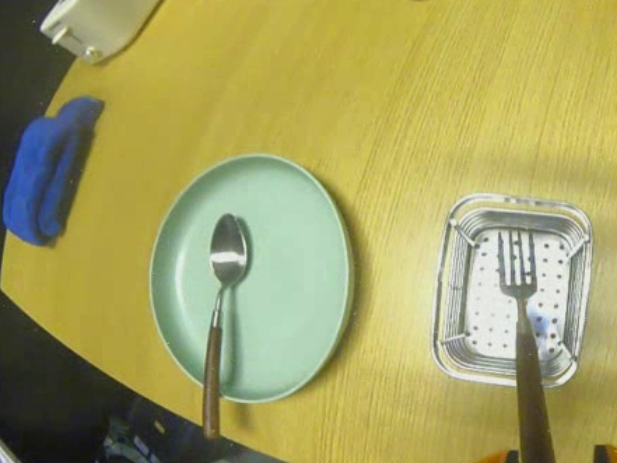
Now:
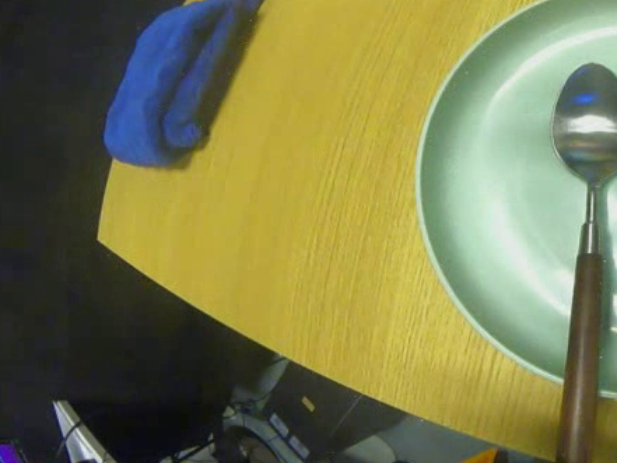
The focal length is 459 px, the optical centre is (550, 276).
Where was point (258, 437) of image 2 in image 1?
[132, 462]
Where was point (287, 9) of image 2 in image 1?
[114, 125]
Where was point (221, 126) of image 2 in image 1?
[74, 218]
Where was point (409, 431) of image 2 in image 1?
[252, 459]
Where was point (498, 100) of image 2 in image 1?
[189, 231]
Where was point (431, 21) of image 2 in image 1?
[173, 165]
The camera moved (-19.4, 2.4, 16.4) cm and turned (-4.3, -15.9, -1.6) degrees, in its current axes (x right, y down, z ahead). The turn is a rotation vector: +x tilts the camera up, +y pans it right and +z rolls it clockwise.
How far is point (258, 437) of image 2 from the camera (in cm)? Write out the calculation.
Same point in image 1: (132, 462)
Lens distortion: too large to triangulate
Depth by eye ≈ 115.2 cm
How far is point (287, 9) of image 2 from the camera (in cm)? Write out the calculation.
Same point in image 1: (114, 125)
Lens distortion: too large to triangulate
Depth by eye ≈ 28.5 cm
